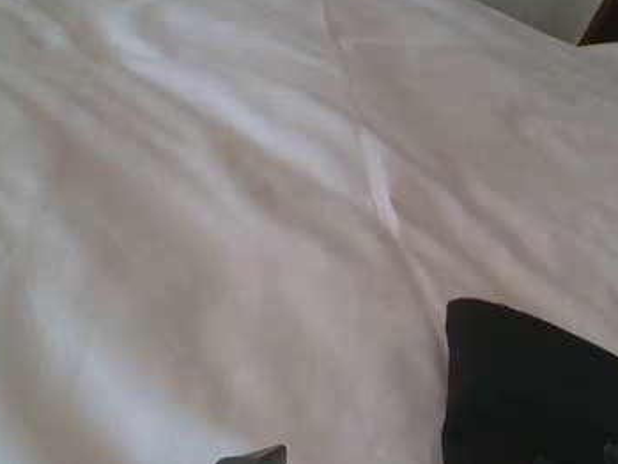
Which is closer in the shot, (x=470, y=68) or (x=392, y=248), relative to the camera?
(x=392, y=248)

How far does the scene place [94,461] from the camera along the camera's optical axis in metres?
0.227

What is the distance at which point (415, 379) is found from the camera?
0.292 meters

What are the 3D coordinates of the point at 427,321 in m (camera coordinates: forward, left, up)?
(0.330, -0.057, -0.043)

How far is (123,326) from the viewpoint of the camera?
0.278m

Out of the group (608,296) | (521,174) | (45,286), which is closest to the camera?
(45,286)

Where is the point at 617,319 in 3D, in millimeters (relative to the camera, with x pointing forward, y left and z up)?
(425, -198, -55)

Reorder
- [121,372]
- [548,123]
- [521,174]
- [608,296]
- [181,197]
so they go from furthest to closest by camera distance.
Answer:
1. [548,123]
2. [521,174]
3. [608,296]
4. [181,197]
5. [121,372]

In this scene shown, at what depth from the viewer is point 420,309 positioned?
13.31 inches

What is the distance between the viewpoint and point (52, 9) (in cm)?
54.2

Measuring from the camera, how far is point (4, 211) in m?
0.315

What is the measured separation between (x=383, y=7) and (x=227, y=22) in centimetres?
29.1

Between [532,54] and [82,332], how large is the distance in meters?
0.895

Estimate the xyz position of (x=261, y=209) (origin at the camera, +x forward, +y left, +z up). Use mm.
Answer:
(384, 24, 11)

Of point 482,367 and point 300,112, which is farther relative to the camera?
point 300,112

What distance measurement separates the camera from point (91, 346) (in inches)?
10.47

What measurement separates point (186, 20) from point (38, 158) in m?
0.271

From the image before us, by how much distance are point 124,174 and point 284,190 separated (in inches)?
3.44

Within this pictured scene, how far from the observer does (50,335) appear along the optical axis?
0.265 meters

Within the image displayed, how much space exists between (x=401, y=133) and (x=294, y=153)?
4.32 inches

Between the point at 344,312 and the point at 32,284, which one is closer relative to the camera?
the point at 32,284

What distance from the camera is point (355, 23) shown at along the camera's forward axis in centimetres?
73.3

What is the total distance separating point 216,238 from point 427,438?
5.74 inches
